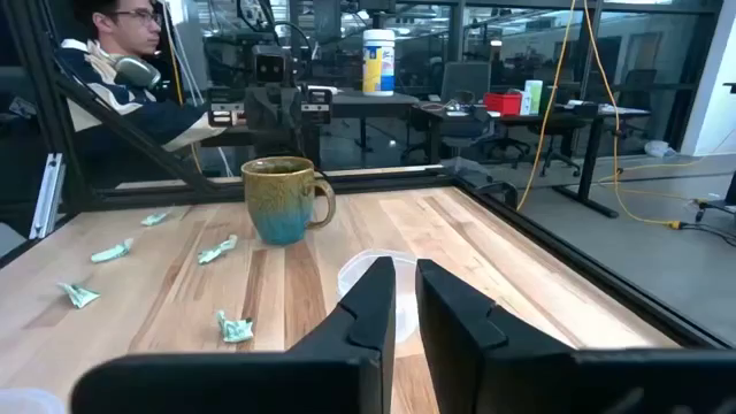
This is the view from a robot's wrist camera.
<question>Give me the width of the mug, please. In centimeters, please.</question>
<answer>11.9 cm</answer>
